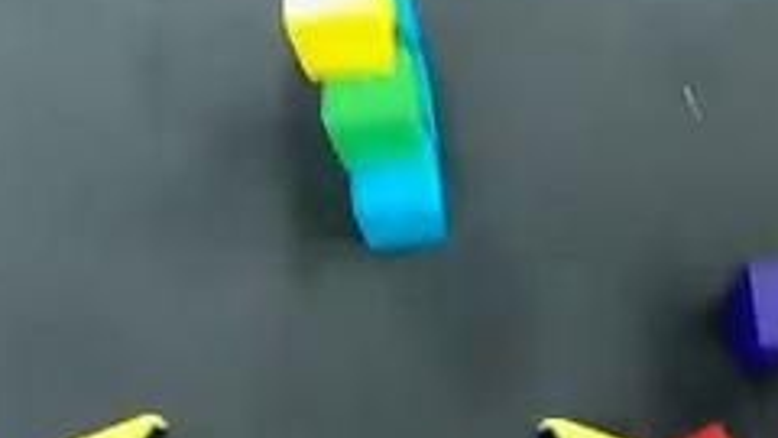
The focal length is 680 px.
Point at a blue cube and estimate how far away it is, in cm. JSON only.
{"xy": [400, 199], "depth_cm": 24.1}
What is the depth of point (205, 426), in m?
0.246
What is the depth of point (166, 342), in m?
0.266
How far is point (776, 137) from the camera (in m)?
0.250
